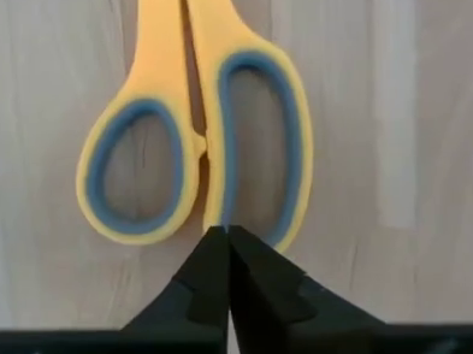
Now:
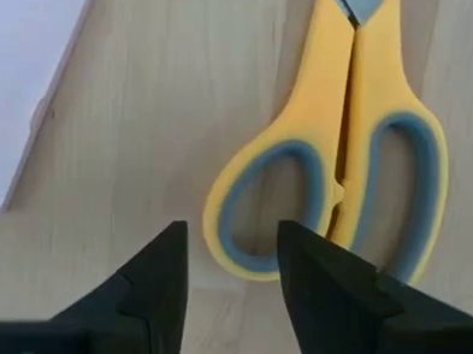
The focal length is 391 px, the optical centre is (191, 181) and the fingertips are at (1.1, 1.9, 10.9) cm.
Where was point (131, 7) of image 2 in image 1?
out of view
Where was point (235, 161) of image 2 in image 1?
[94, 131]
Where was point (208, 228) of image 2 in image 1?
[84, 205]
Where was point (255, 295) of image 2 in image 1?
[149, 261]
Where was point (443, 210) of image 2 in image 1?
[310, 139]
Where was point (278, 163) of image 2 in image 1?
[141, 124]
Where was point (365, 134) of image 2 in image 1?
[210, 79]
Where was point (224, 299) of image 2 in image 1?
[121, 269]
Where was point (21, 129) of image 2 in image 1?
out of view
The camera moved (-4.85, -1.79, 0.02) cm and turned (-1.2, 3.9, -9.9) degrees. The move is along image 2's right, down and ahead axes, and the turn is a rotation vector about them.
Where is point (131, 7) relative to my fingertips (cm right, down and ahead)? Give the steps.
In image 1: out of view, so can't triangulate
Estimated depth ≈ 11.7 cm
Right of the camera = (x - centre x) * depth / focal length = (131 - 191) * 11.7 / 391 = -1.8 cm
Down from the camera = (y - centre y) * depth / focal length = (7 - 181) * 11.7 / 391 = -5.2 cm
Offset = (right, down, depth) - fingertips = (-1.8, -5.2, 11.7) - (1.1, 1.9, 10.9) = (-2.9, -7.1, 0.8) cm
Is that point where the fingertips would close? no
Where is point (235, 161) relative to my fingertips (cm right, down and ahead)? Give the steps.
In image 1: (94, 131)
Lens distortion: small
Corrected for the turn = (94, 131) rotated by (1.2, -3.9, 9.9) degrees = (76, 103)
Shift in x = 76 - 235 = -159 px
Pixels from centre = 76 - 191 = -115 px
Depth = (focal length * move right - pixels from centre * move ahead) / shift = (391 * (-4.85) - (-115) * 0.02) / (-159) = (-1896.35 - (-2.3)) / (-159) = -1894.05 / (-159) = 11.9 cm
Right of the camera = (x - centre x) * depth / focal length = (235 - 191) * 11.9 / 391 = 1.3 cm
Down from the camera = (y - centre y) * depth / focal length = (161 - 181) * 11.9 / 391 = -0.6 cm
Offset = (right, down, depth) - fingertips = (1.3, -0.6, 11.9) - (1.1, 1.9, 10.9) = (0.2, -2.5, 1.0) cm
Is that point where the fingertips would close? no
